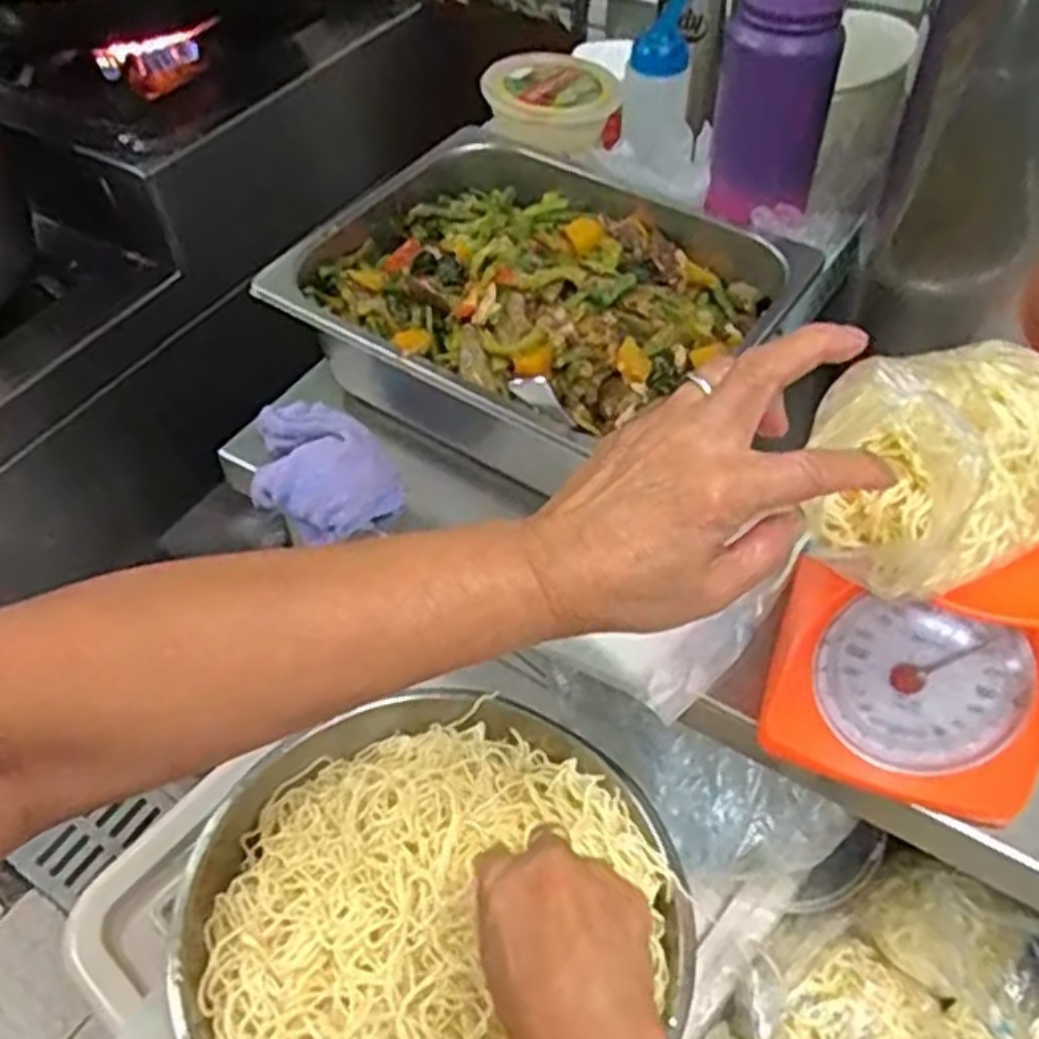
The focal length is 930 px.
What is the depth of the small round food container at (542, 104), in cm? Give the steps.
Edge pixels: (480, 91), (621, 91)
Physical size ≈ 12.1 cm
Apparent size = 621 - 480 = 141 px
Depth = focal length * physical size / apparent size = 930 * 12.1 / 141 = 79.8 cm
